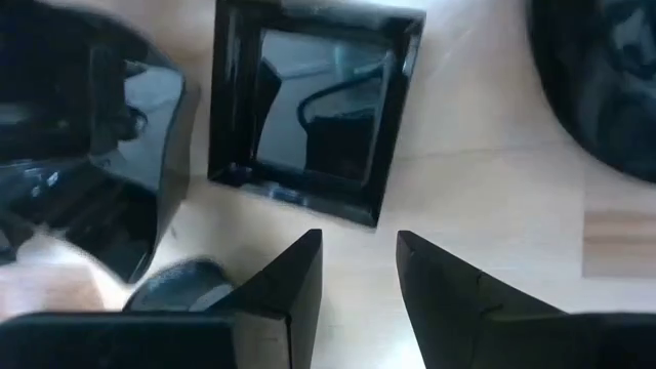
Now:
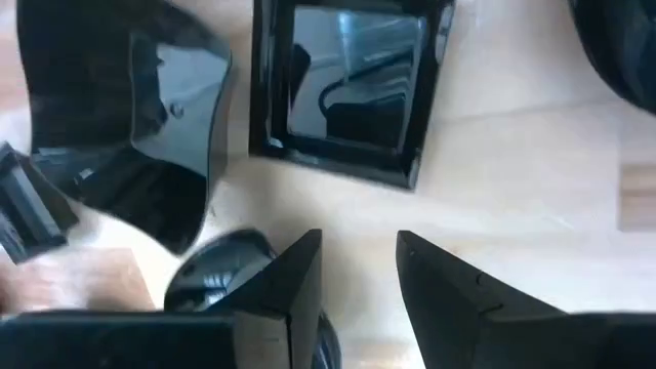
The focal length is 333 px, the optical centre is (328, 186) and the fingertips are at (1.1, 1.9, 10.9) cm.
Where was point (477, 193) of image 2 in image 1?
[438, 234]
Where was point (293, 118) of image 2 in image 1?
[258, 142]
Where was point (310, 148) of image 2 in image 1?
[271, 178]
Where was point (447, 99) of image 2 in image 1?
[411, 134]
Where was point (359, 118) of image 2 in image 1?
[328, 146]
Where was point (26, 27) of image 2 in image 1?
out of view
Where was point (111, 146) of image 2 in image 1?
[66, 160]
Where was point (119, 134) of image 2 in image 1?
[76, 149]
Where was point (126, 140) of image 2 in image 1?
[84, 156]
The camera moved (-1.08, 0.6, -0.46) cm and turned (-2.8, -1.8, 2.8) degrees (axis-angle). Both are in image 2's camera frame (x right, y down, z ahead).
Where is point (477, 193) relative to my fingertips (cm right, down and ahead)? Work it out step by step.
Match in image 1: (438, 234)
Lens distortion: small
Corrected for the turn = (438, 234) rotated by (2.8, 1.8, -2.8) degrees = (451, 212)
Shift in x = 451 - 477 = -26 px
Pixels from centre = 451 - 328 = 123 px
Depth = (focal length * move right - pixels from centre * move ahead) / shift = (333 * (-1.08) - 123 * (-0.46)) / (-26) = (-359.64 - (-56.58)) / (-26) = -303.06 / (-26) = 11.7 cm
Right of the camera = (x - centre x) * depth / focal length = (477 - 328) * 11.7 / 333 = 5.2 cm
Down from the camera = (y - centre y) * depth / focal length = (193 - 186) * 11.7 / 333 = 0.2 cm
Offset = (right, down, depth) - fingertips = (5.2, 0.2, 11.7) - (1.1, 1.9, 10.9) = (4.1, -1.7, 0.8) cm
Between the fingers? maybe
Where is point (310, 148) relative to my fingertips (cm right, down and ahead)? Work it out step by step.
Match in image 1: (271, 178)
Lens distortion: small
Corrected for the turn = (271, 178) rotated by (2.8, 1.8, -2.8) degrees = (281, 164)
Shift in x = 281 - 310 = -29 px
Pixels from centre = 281 - 328 = -47 px
Depth = (focal length * move right - pixels from centre * move ahead) / shift = (333 * (-1.08) - (-47) * (-0.46)) / (-29) = (-359.64 - 21.62) / (-29) = -381.26 / (-29) = 13.1 cm
Right of the camera = (x - centre x) * depth / focal length = (310 - 328) * 13.1 / 333 = -0.7 cm
Down from the camera = (y - centre y) * depth / focal length = (148 - 186) * 13.1 / 333 = -1.5 cm
Offset = (right, down, depth) - fingertips = (-0.7, -1.5, 13.1) - (1.1, 1.9, 10.9) = (-1.8, -3.4, 2.2) cm
Between the fingers? no
